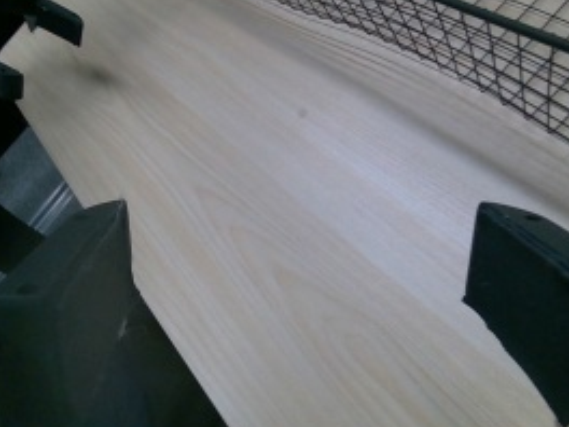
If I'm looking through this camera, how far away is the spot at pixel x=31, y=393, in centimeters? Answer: 6.7
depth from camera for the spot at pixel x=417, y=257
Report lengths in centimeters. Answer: 22.4
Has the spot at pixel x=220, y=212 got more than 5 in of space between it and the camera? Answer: yes
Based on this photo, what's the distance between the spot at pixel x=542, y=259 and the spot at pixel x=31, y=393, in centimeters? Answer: 8.2
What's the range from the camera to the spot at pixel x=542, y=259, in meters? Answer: 0.079
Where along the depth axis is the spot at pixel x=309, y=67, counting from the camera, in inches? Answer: 11.7
